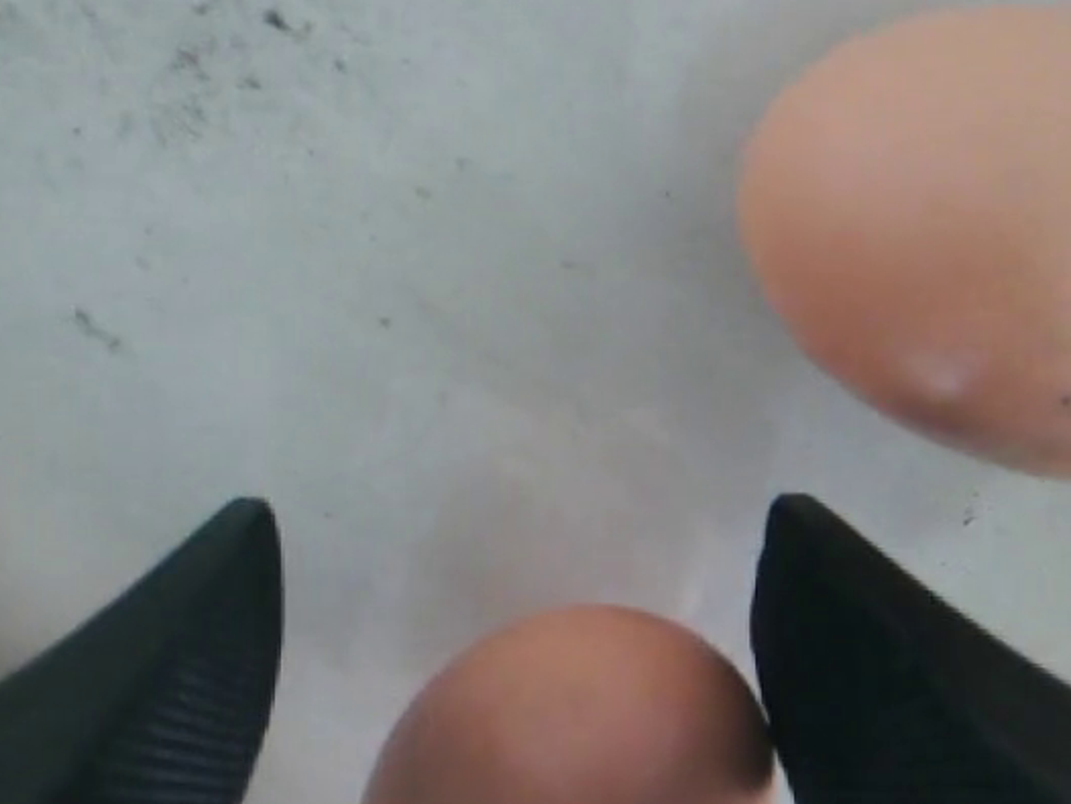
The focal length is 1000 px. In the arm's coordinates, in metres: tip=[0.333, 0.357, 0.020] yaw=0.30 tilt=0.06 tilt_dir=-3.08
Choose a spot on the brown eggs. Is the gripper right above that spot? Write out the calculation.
Brown eggs: at (579, 723)
Where the gripper would land: (527, 570)
Error right in the picture ≈ 0.006 m
Error up in the picture ≈ -0.002 m
Picture right, in the arm's axes = (cos(yaw), sin(yaw)) = (cos(0.30), sin(0.30)) = (0.955, 0.296)
Picture up, in the arm's axes = (-sin(yaw), cos(yaw)) = (-0.296, 0.955)
Move = error right · picture right + error up · picture up = 0.006 · (0.955, 0.296) + (-0.002) · (-0.296, 0.955) = (0.006, 0.000) m
Target = tip + move = (0.333, 0.357) + (0.006, 0.000) = (0.339, 0.357) m
Length of the move = √(0.006² + 0.000²) = 0.006 m
Lined up (within 0.02 m)? 0.006 < 0.02, so yes
